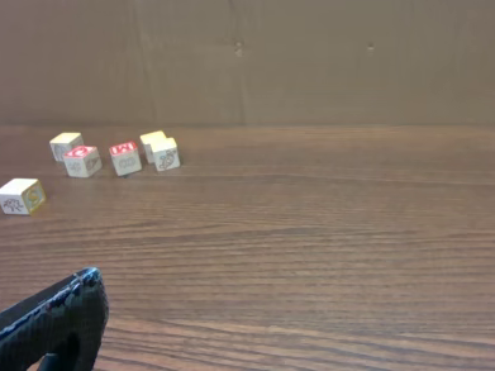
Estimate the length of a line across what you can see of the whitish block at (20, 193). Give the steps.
Real size ~ 3.8 cm
Opposite edges: (20, 179), (20, 213)
Size in pixels = 213 - 179 = 34 px
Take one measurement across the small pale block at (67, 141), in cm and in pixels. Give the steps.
Real size ~ 4.0 cm
Opposite edges: (53, 152), (78, 133)
Size in pixels = sqrt((78 - 53)**2 + (152 - 133)**2) = 31 px
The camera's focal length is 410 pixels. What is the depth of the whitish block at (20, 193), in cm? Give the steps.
Depth = focal length * real size / size in pixels = 410 * 3.8 / 34 = 45.8 cm
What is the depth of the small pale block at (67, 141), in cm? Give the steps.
Depth = focal length * real size / size in pixels = 410 * 4.0 / 31 = 52.9 cm
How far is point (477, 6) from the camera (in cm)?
53.9
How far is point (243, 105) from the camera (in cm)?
64.0
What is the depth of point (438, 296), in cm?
32.1
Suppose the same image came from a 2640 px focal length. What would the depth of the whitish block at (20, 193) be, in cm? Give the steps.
Depth = focal length * real size / size in pixels = 2640 * 3.8 / 34 = 295.1 cm
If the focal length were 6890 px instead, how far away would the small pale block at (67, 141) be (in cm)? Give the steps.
Depth = focal length * real size / size in pixels = 6890 * 4.0 / 31 = 889.0 cm
